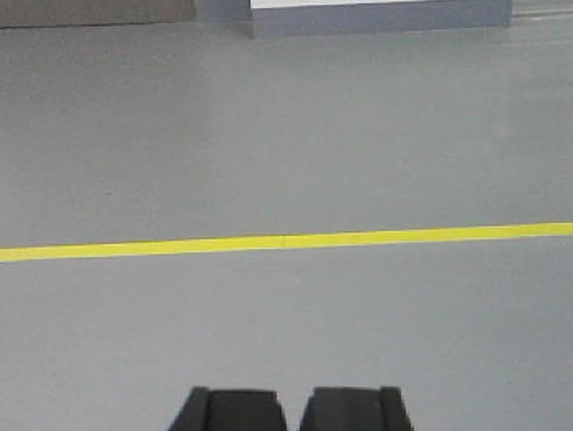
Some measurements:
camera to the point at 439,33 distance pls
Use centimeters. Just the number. 295.0
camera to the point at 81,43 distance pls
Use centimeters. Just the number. 310.4
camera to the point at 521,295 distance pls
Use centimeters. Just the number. 159.3
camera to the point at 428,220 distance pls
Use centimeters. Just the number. 186.0
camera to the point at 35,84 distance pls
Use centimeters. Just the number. 276.7
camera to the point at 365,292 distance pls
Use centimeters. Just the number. 163.5
